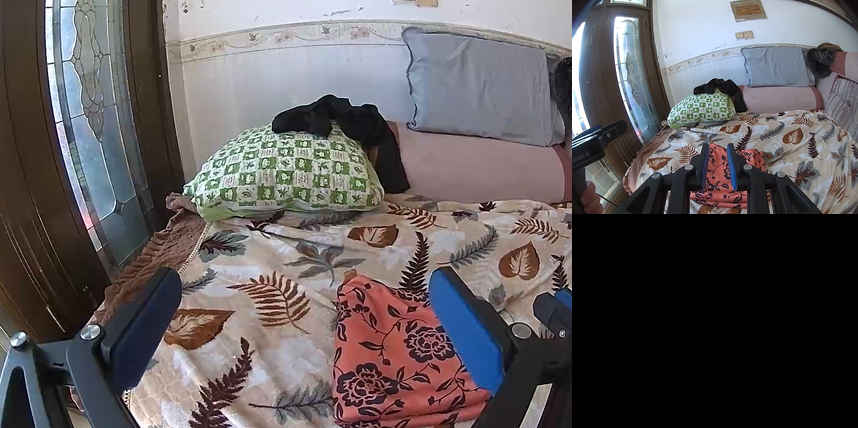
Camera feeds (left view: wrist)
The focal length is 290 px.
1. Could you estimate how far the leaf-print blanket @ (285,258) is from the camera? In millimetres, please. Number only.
663
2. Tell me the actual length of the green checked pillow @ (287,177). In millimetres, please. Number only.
501
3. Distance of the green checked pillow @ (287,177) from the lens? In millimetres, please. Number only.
758
